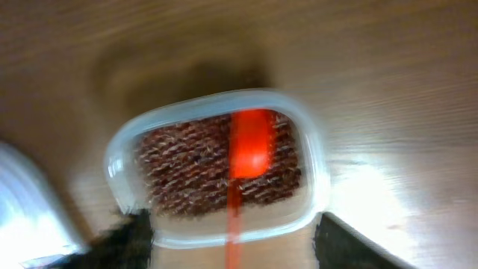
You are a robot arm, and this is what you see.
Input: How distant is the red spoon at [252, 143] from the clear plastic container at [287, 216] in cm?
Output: 6.7 cm
